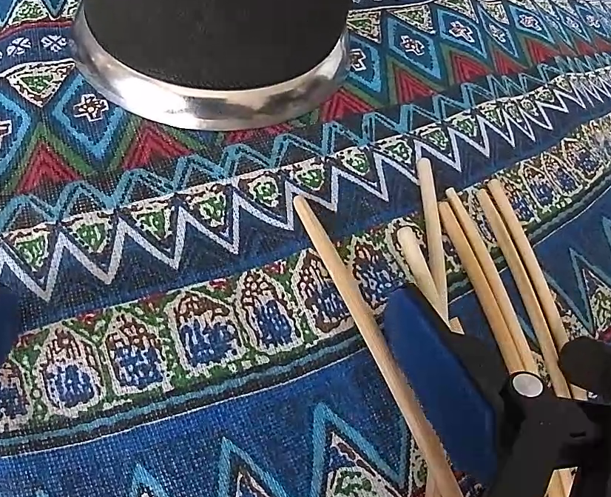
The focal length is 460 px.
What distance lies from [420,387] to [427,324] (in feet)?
0.050

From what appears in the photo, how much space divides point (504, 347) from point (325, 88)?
112 mm

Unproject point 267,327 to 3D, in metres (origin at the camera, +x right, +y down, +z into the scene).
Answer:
(-0.010, 0.022, 0.123)

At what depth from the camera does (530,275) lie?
0.499ft

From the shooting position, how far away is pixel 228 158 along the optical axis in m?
0.143

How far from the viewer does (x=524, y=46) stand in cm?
22.6

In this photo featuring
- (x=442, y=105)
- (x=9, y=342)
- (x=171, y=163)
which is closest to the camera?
(x=9, y=342)

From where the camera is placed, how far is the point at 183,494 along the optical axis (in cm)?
9.9

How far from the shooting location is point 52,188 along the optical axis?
122mm

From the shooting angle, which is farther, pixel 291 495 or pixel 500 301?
pixel 500 301

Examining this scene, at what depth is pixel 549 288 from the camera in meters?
0.154

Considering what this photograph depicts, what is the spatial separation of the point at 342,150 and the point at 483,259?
0.204ft

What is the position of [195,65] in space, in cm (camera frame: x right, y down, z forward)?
(-3.4, -5.7, 13.2)

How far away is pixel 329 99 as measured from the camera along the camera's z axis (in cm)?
16.7

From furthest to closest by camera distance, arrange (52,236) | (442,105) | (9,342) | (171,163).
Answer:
(442,105), (171,163), (52,236), (9,342)

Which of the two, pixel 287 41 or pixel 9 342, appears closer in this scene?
pixel 9 342

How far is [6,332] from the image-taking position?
0.095m

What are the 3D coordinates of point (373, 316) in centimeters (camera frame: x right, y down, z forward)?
(2.0, 2.0, 13.1)

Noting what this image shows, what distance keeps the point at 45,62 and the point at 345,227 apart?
0.127 m

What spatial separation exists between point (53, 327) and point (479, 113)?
181mm

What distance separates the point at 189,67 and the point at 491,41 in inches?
6.84

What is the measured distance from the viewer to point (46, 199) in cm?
12.0

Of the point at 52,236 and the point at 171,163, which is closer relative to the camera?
the point at 52,236
